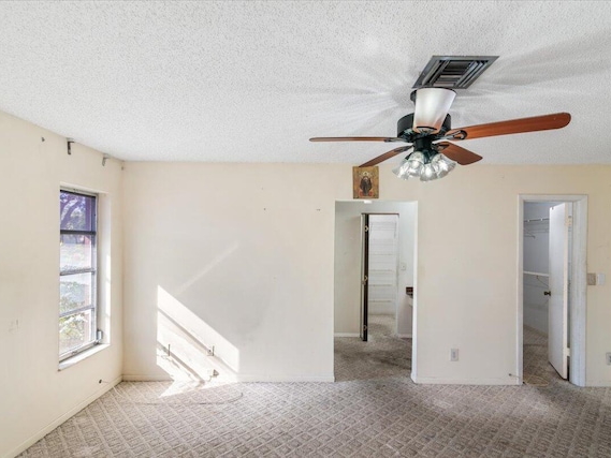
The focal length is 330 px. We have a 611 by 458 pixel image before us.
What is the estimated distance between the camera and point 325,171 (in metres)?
3.80

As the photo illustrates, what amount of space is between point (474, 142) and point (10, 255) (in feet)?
12.1

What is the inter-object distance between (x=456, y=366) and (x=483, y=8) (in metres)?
3.55

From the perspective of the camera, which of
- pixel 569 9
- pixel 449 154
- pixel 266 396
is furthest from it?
pixel 266 396

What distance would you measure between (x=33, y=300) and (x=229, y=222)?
181cm

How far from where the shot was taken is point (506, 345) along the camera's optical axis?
363 cm

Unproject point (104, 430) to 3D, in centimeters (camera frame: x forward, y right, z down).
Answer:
(282, -166, 168)

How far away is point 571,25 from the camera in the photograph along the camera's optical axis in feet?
4.16

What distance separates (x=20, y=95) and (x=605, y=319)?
5535mm

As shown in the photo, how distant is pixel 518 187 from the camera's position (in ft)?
12.0

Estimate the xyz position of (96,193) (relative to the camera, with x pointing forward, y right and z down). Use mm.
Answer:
(3545, -2179, -369)

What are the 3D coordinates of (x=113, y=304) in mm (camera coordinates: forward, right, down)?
(3632, -2052, 804)

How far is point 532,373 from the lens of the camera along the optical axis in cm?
389

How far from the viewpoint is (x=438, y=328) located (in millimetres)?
3694

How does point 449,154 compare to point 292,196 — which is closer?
point 449,154

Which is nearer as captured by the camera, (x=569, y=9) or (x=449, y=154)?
(x=569, y=9)

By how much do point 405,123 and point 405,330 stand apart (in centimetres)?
433

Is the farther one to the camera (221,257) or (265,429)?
(221,257)

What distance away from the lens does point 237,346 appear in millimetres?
3765

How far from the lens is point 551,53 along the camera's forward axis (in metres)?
1.46

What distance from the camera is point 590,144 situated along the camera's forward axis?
2.80m

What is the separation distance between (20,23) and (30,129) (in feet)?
5.08

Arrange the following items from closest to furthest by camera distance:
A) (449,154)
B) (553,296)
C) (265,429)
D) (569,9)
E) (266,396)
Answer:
(569,9) → (449,154) → (265,429) → (266,396) → (553,296)
